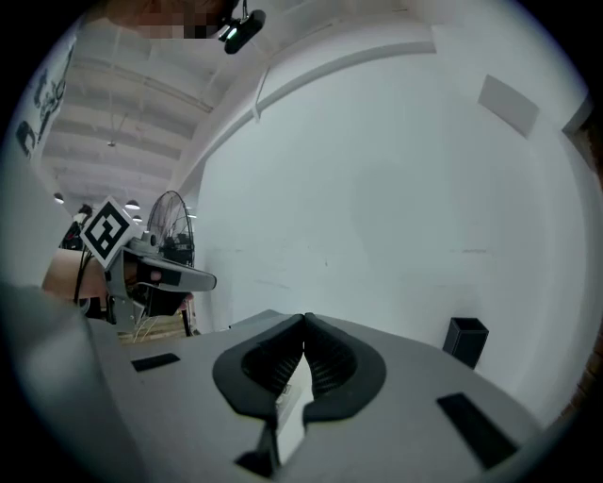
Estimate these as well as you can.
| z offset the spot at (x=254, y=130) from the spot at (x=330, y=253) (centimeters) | 39.1 |
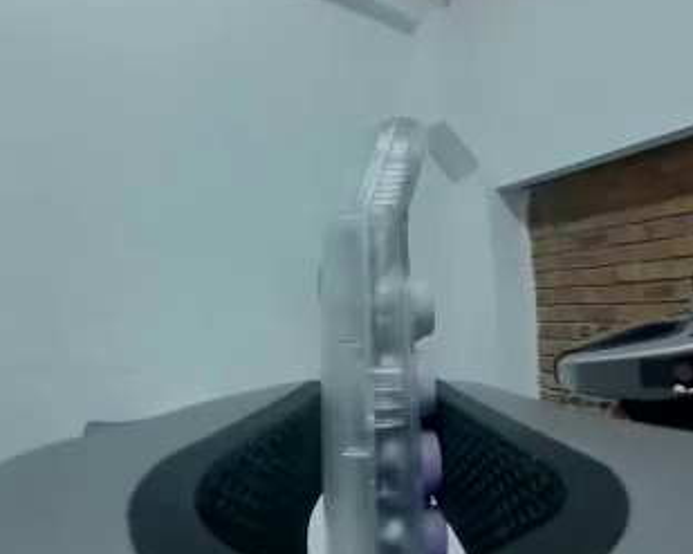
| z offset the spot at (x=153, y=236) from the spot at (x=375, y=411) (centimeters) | 70.1 |
